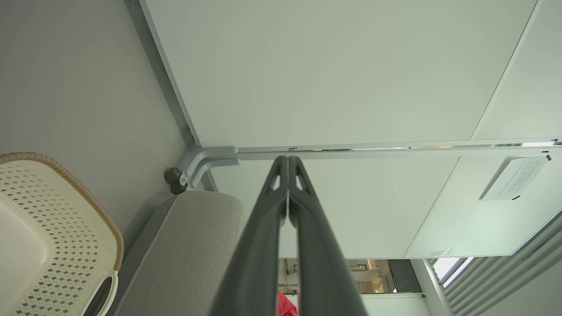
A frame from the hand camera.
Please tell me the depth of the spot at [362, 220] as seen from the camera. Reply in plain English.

Around 123.6 centimetres.

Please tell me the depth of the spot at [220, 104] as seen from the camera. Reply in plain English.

Around 81.5 centimetres.

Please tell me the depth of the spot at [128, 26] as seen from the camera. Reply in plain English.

Around 64.5 centimetres.

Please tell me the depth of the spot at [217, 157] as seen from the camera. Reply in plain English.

Around 98.2 centimetres.

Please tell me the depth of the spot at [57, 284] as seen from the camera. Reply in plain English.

Around 38.5 centimetres.

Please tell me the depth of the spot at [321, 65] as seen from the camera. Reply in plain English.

Around 69.9 centimetres.

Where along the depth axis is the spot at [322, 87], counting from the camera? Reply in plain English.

Estimated at 74.6 centimetres.

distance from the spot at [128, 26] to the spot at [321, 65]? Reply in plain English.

61.2 centimetres or so.

